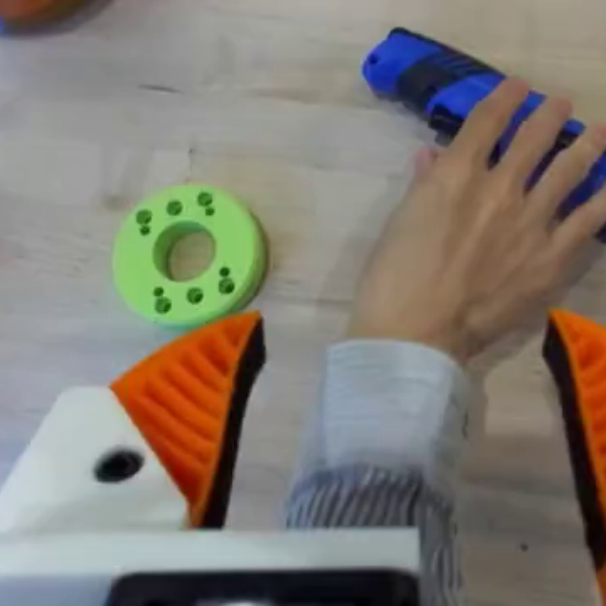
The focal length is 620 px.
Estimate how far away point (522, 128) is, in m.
0.306
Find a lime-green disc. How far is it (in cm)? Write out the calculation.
Position in the image: (187, 209)
Opposite edges: (113, 255), (266, 255)
Span in the image = 266 - 113 = 153 px
Physical span ≈ 9.1 cm
Depth = focal length × physical span / span in the image = 620 × 9.1 / 153 = 36.9 cm
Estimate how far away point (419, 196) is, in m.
0.296
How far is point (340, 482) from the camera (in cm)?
24.4
